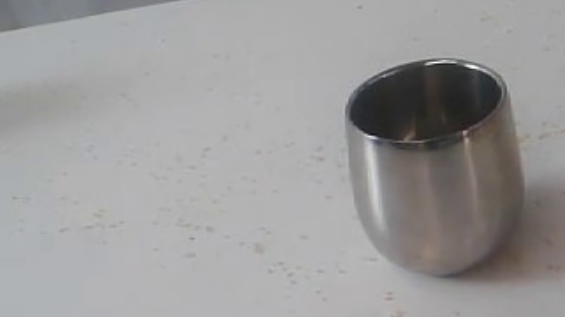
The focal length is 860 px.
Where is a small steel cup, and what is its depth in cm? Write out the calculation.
Position in the image: (453, 108)
Opposite edges: (418, 61), (453, 273)
Apparent size = √((453 − 418)² + (273 − 61)²) = 215 px
Actual size ≈ 9.4 cm
Depth = focal length × actual size / apparent size = 860 × 9.4 / 215 = 37.6 cm
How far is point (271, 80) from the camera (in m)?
0.550
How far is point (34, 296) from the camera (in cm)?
40.9
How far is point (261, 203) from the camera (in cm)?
44.3
